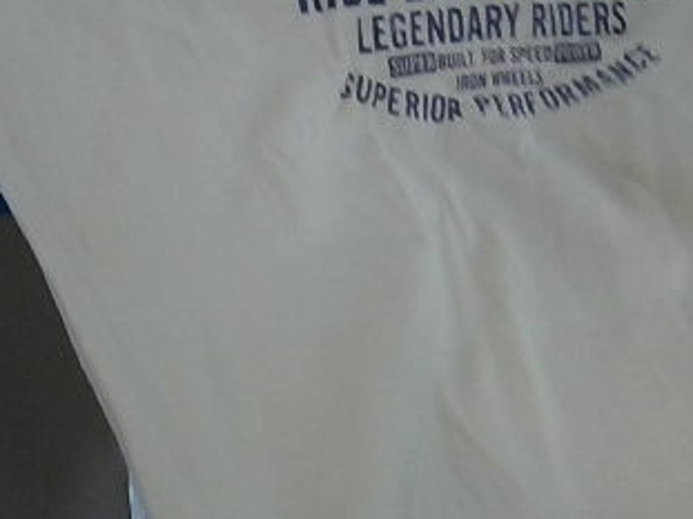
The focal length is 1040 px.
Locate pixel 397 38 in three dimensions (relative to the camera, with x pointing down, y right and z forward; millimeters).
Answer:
(-82, 19, 395)

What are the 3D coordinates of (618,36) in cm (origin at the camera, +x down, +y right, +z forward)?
(-8.8, 10.7, 42.7)

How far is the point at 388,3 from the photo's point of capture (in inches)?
15.49

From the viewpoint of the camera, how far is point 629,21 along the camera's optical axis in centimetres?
43.1

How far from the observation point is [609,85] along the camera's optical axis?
0.415 meters

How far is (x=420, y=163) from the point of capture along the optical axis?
0.381 meters

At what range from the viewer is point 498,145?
393 millimetres

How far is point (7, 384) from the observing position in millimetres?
319

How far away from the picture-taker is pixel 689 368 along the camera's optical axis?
1.240 ft

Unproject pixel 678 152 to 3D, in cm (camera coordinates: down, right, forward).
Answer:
(-3.8, 11.9, 39.2)

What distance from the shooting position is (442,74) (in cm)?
40.1

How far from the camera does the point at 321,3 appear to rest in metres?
0.377
